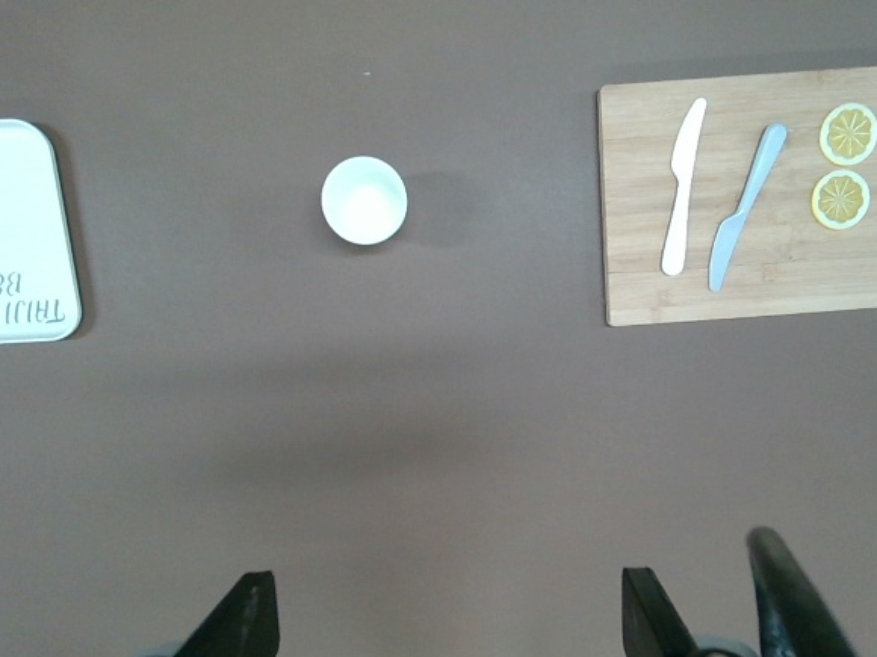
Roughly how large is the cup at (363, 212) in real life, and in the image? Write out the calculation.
Actual span ≈ 7.7 cm
Opposite edges: (363, 156), (363, 243)
Span in the image = 243 − 156 = 87 px
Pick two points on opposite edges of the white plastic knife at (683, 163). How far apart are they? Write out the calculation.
Actual span ≈ 16.9 cm
Opposite edges: (669, 275), (692, 103)
Span in the image = √((692 − 669)² + (275 − 103)²) = 174 px
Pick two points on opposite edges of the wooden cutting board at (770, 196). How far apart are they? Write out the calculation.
Actual span ≈ 23.6 cm
Opposite edges: (762, 76), (778, 312)
Span in the image = √((778 − 762)² + (312 − 76)²) = 237 px
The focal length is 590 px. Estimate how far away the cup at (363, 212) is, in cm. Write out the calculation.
Depth = focal length × actual span ÷ span in the image = 590 × 7.7 ÷ 87 = 52.2 cm
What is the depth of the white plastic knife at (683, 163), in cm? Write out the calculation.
Depth = focal length × actual span ÷ span in the image = 590 × 16.9 ÷ 174 = 57.3 cm
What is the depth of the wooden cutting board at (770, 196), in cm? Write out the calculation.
Depth = focal length × actual span ÷ span in the image = 590 × 23.6 ÷ 237 = 58.8 cm
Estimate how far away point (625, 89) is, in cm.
57.0
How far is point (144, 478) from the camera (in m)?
0.646
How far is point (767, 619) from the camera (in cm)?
12.9
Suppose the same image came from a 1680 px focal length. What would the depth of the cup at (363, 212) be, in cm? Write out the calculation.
Depth = focal length × actual span ÷ span in the image = 1680 × 7.7 ÷ 87 = 148.7 cm
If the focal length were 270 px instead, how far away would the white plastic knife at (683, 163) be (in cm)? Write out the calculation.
Depth = focal length × actual span ÷ span in the image = 270 × 16.9 ÷ 174 = 26.2 cm
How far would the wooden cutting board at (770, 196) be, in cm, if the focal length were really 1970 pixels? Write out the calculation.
Depth = focal length × actual span ÷ span in the image = 1970 × 23.6 ÷ 237 = 196.2 cm
